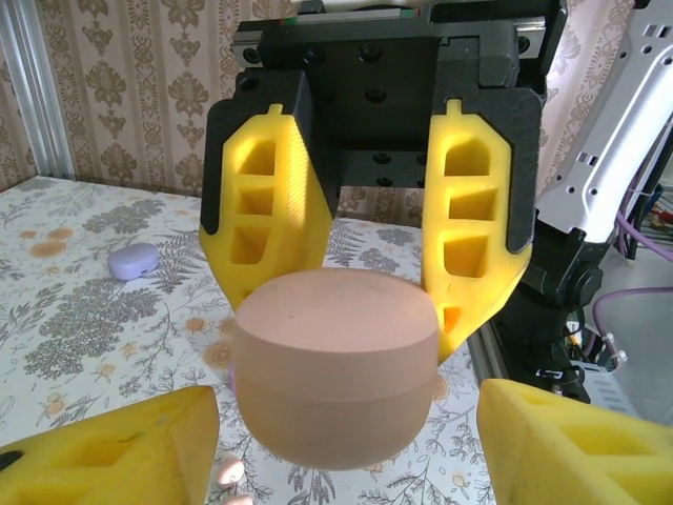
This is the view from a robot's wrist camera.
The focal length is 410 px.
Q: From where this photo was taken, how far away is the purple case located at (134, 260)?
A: ~485 mm
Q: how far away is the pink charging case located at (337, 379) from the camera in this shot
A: ~62 mm
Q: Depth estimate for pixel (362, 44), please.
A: ~109 mm
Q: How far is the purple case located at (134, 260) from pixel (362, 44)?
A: ~457 mm
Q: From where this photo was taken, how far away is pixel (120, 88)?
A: ~681 mm
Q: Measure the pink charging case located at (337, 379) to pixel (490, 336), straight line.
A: ~443 mm
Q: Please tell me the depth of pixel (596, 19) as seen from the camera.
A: ~568 mm
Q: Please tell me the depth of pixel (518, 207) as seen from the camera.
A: ~95 mm
